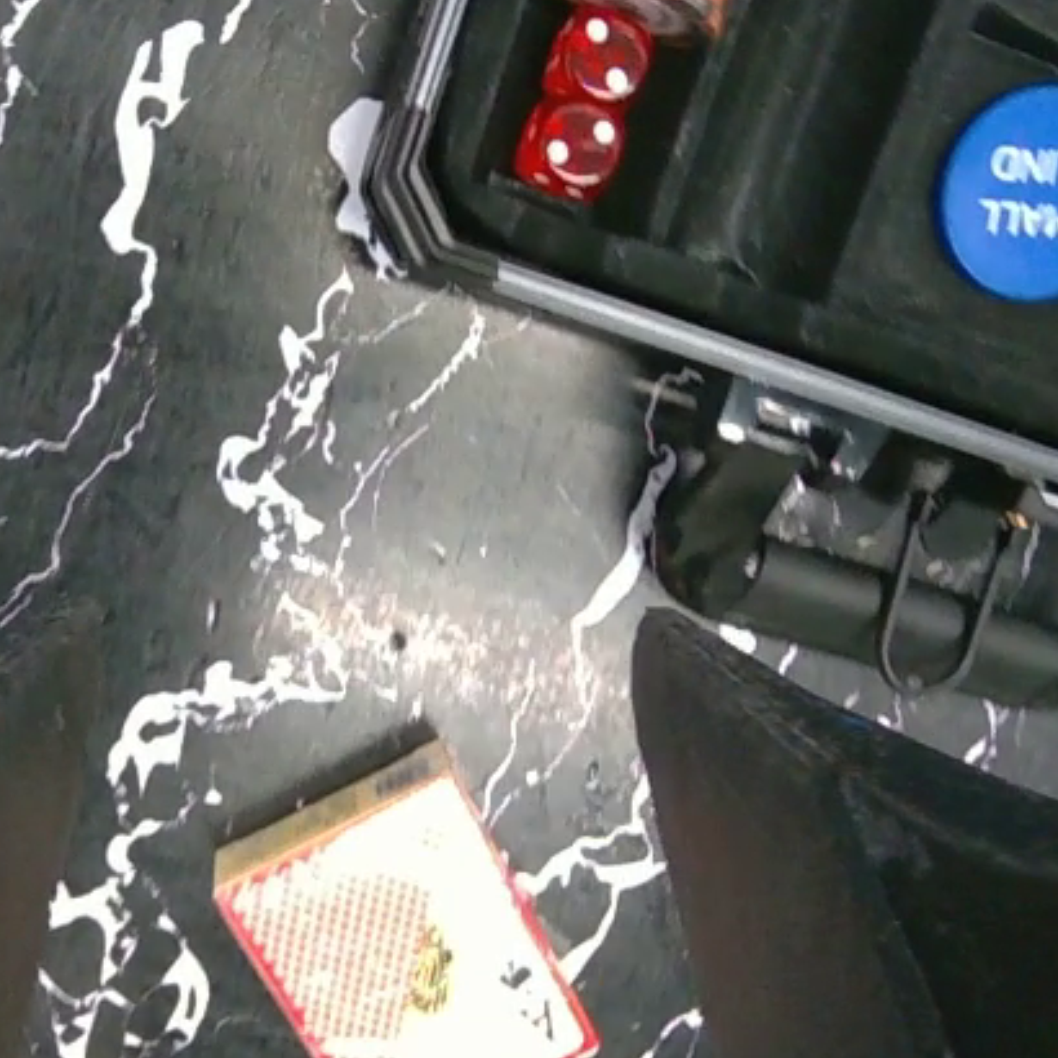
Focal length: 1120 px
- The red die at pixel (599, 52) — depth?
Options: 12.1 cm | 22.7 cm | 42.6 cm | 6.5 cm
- 22.7 cm
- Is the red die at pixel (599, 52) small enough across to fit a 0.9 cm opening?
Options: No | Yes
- No
